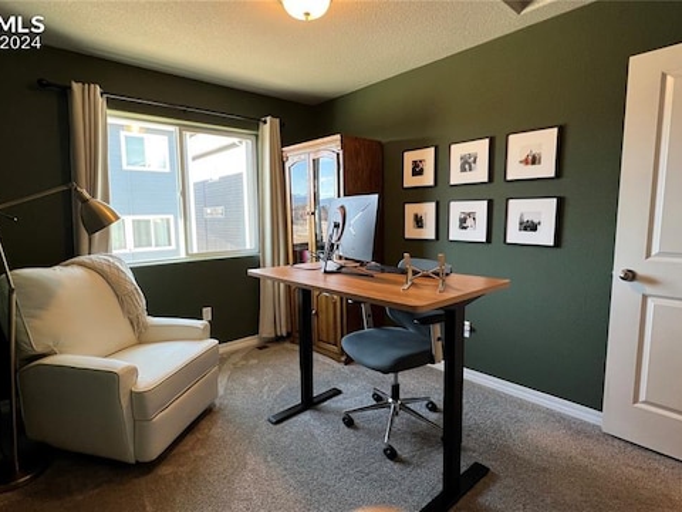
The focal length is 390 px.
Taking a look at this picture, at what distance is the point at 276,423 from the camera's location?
2.27 meters

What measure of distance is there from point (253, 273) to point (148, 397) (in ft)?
2.68

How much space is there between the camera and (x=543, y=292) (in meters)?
2.52

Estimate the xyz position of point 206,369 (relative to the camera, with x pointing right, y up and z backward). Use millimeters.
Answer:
(-802, -671, -2267)

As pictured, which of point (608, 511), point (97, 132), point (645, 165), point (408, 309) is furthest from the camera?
point (97, 132)

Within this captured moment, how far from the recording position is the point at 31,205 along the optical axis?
2473 mm

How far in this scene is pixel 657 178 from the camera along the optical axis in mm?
1963

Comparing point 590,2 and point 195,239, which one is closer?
point 590,2

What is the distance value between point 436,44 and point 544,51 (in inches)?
26.1

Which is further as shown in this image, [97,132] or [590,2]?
[97,132]

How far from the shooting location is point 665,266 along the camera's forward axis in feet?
6.41

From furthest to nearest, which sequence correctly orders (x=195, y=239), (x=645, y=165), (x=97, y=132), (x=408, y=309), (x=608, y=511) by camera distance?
(x=195, y=239) > (x=97, y=132) > (x=645, y=165) > (x=608, y=511) > (x=408, y=309)

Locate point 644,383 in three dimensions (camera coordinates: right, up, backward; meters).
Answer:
(1.54, -0.65, -2.06)

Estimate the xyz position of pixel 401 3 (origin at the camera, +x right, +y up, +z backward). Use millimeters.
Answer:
(318, 1353, -2102)

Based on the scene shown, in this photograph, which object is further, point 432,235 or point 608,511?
point 432,235

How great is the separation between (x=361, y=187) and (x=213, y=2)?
5.52 ft

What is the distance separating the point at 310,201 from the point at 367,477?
221 centimetres

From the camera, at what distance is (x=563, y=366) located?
2.46m

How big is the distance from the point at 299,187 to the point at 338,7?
1601 mm

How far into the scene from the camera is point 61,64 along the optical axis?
252 centimetres

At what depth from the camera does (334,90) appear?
3.55m

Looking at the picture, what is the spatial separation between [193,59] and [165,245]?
1459mm

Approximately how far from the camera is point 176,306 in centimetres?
317
